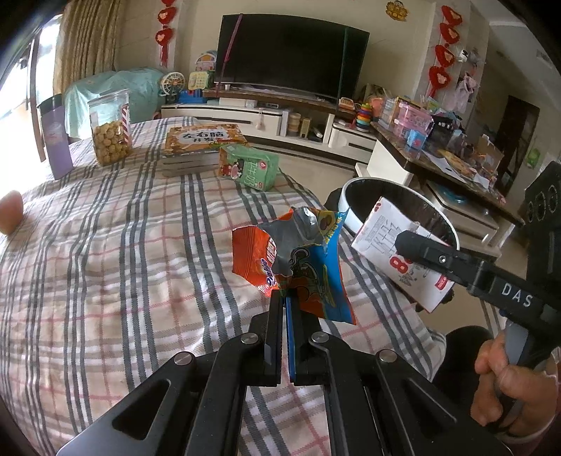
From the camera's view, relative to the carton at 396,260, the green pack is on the left.
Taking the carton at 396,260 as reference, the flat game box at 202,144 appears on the left side in the photo.
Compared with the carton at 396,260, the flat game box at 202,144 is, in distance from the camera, farther.
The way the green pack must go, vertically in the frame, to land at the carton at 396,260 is down.
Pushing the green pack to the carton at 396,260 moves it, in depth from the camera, closer
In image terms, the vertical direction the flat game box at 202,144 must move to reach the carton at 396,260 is down.
